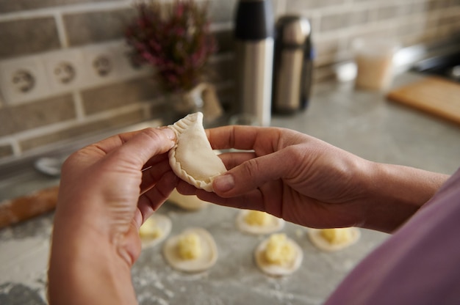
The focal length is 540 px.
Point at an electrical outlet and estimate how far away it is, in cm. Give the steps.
Position in the image: (64, 70)
Opposite edges: (59, 50), (69, 89)
Span in pixels = √((69 - 59)² + (89 - 50)²) = 40 px
Actual span ≈ 6.8 cm
Depth = focal length × actual span / span in pixels = 540 × 6.8 / 40 = 91.8 cm
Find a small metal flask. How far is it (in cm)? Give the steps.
Position in the image: (292, 64)
Opposite edges: (289, 114), (295, 15)
Span in pixels = √((295 - 289)² + (114 - 15)²) = 99 px
Actual span ≈ 20.7 cm
Depth = focal length × actual span / span in pixels = 540 × 20.7 / 99 = 112.9 cm
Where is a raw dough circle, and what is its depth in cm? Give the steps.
Position in the image: (193, 263)
Opposite edges: (163, 254), (217, 250)
Span in pixels = √((217 - 163)² + (254 - 250)²) = 54 px
Actual span ≈ 8.0 cm
Depth = focal length × actual span / span in pixels = 540 × 8.0 / 54 = 80.0 cm
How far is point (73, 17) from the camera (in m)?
0.887
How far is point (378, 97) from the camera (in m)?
1.297
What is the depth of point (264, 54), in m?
1.042
